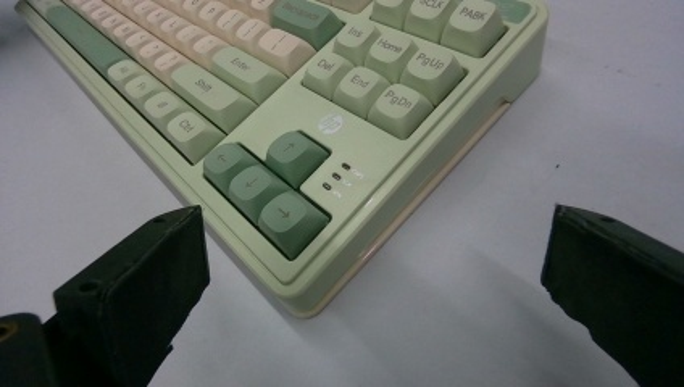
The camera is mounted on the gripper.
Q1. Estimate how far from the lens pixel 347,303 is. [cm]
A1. 12.3 centimeters, roughly.

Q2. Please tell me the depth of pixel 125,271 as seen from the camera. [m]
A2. Depth: 0.062 meters.

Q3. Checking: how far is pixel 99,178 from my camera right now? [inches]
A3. Pixel 99,178 sits about 7.2 inches away.

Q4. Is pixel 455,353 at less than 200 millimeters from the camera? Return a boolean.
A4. True

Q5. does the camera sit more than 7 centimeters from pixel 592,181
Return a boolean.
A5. True

